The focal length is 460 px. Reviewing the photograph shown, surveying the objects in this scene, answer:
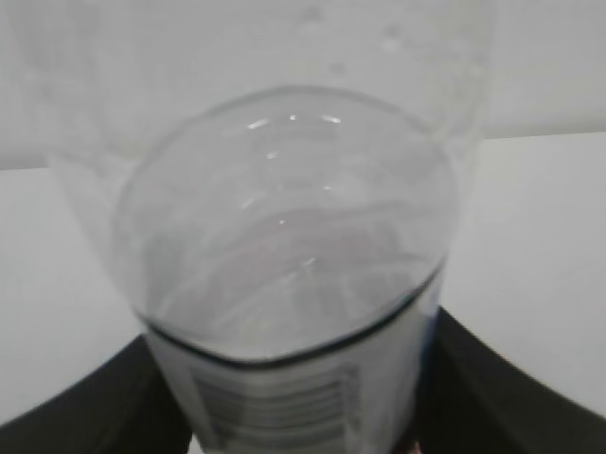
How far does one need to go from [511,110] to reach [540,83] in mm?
24

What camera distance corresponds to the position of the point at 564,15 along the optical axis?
0.287 m

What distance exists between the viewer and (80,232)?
1.004 feet

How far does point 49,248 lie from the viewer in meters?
0.296

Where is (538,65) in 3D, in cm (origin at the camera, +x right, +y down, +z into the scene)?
(15.3, -9.5, 30.8)

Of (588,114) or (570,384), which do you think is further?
(588,114)

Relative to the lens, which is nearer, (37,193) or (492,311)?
(492,311)

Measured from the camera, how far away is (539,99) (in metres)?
0.323

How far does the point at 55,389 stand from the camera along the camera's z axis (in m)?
0.215

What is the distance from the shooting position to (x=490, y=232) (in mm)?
263

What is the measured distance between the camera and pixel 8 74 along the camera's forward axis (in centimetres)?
33.0

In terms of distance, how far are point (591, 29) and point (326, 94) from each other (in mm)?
172

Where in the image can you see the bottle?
(284, 236)

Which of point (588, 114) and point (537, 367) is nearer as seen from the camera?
point (537, 367)

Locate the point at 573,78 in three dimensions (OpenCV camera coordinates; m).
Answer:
(0.178, -0.088, 0.311)

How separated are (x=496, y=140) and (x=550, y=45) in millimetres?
69

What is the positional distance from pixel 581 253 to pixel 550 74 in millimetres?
133

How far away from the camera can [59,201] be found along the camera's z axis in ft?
1.103
